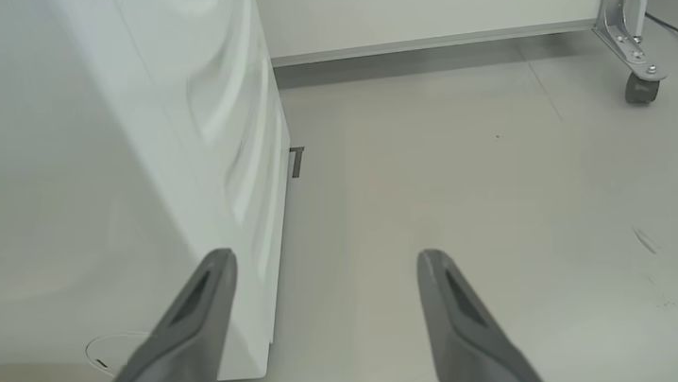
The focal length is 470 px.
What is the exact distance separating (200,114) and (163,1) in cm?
8.2

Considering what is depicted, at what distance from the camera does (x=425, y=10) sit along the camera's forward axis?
817 millimetres

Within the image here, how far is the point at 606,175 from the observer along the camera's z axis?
649 mm

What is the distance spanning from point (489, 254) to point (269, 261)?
0.864 ft

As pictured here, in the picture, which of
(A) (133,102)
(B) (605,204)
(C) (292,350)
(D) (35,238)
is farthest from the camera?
(B) (605,204)

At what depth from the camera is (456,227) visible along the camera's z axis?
60.9 centimetres

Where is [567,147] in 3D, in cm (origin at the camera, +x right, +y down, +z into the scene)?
(32.9, -6.2, 70.1)

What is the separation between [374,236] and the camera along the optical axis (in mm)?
611

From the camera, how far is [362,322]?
0.516 m

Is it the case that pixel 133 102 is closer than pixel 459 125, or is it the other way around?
pixel 133 102

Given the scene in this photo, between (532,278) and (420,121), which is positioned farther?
(420,121)

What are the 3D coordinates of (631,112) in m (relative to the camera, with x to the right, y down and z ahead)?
(0.443, -0.117, 0.742)

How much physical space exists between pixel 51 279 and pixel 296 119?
563 millimetres

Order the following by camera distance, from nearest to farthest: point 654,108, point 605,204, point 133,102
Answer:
point 133,102
point 605,204
point 654,108

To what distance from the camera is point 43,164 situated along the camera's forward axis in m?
0.250

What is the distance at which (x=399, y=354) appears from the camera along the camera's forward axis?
1.584ft

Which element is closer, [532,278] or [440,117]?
[532,278]

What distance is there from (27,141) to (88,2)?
82 mm

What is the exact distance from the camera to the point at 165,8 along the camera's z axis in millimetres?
306

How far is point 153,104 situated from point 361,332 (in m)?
0.340

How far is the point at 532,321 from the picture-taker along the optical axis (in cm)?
49.9

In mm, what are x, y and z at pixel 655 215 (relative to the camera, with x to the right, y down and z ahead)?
(384, 30, 586)

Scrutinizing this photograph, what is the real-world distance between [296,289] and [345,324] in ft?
0.257
